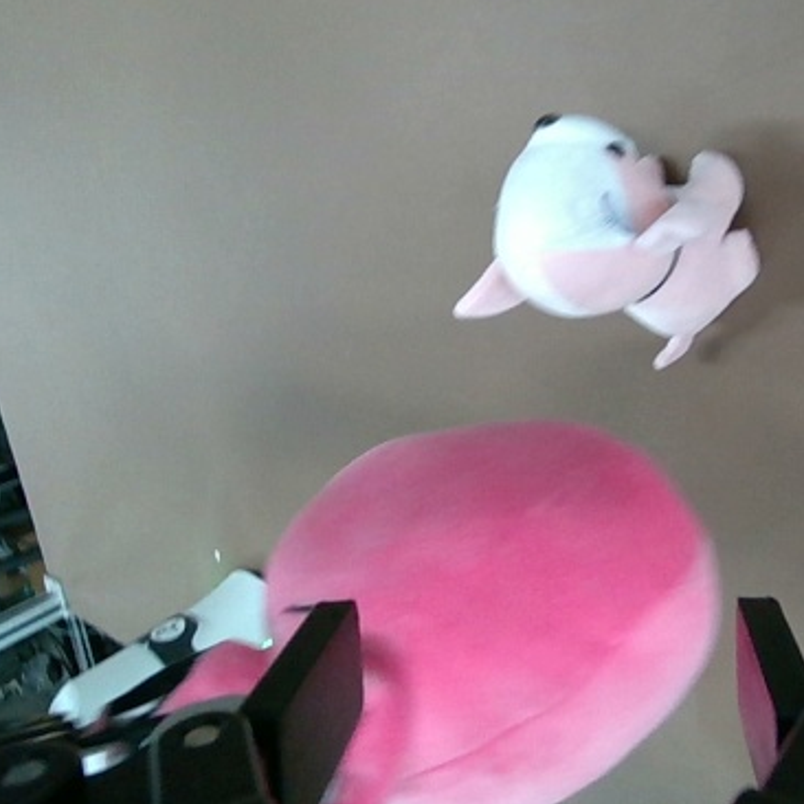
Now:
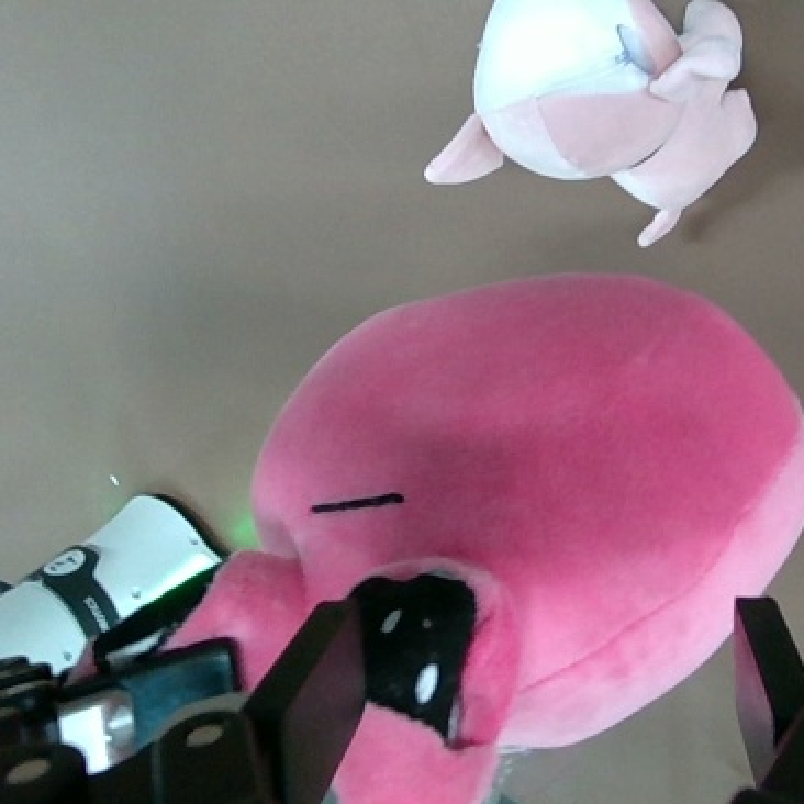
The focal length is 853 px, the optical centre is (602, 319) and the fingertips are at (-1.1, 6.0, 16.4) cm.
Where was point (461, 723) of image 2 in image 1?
[342, 795]
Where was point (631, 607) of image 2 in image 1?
[507, 715]
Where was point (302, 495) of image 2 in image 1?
[282, 596]
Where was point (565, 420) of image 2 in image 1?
[469, 554]
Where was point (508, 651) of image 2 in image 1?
[388, 740]
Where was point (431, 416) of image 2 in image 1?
[373, 541]
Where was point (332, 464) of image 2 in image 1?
[304, 574]
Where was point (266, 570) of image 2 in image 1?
[241, 655]
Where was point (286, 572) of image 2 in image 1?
[256, 657]
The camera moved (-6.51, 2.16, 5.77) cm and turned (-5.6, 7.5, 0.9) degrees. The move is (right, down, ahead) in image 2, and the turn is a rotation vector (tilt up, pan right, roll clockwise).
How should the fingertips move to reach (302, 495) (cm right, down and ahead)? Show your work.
Match in image 1: (282, 596)
Lens distortion: small
Corrected for the turn = (282, 596) rotated by (5.6, -7.5, -0.9) degrees = (162, 526)
Disparity in x = 162 - 302 = -140 px
Pixels from centre = 162 - 602 = -440 px
Depth = (focal length * move right - pixels from centre * move ahead) / disparity = (853 * (-6.51) - (-440) * 5.77) / (-140) = (-5553.03 - (-2538.8)) / (-140) = -3014.23 / (-140) = 21.5 cm
Right of the camera = (x - centre x) * depth / focal length = (302 - 602) * 21.5 / 853 = -7.6 cm
Down from the camera = (y - centre y) * depth / focal length = (495 - 319) * 21.5 / 853 = 4.4 cm
From the fingertips = (right, down, depth) - fingertips = (-7.6, 4.4, 21.5) - (-1.1, 6.0, 16.4) = (-6.5, -1.6, 5.1) cm
Would closing now pinch that exact spot? no
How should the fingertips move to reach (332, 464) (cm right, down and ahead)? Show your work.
Match in image 1: (304, 574)
Lens distortion: small
Corrected for the turn = (304, 574) rotated by (5.6, -7.5, -0.9) degrees = (185, 503)
Disparity in x = 185 - 332 = -147 px
Pixels from centre = 185 - 602 = -417 px
Depth = (focal length * move right - pixels from centre * move ahead) / disparity = (853 * (-6.51) - (-417) * 5.77) / (-147) = (-5553.03 - (-2406.09)) / (-147) = -3146.94 / (-147) = 21.4 cm
Right of the camera = (x - centre x) * depth / focal length = (332 - 602) * 21.4 / 853 = -6.8 cm
Down from the camera = (y - centre y) * depth / focal length = (464 - 319) * 21.4 / 853 = 3.6 cm
From the fingertips = (right, down, depth) - fingertips = (-6.8, 3.6, 21.4) - (-1.1, 6.0, 16.4) = (-5.7, -2.4, 5.0) cm
Would closing now pinch that exact spot? no
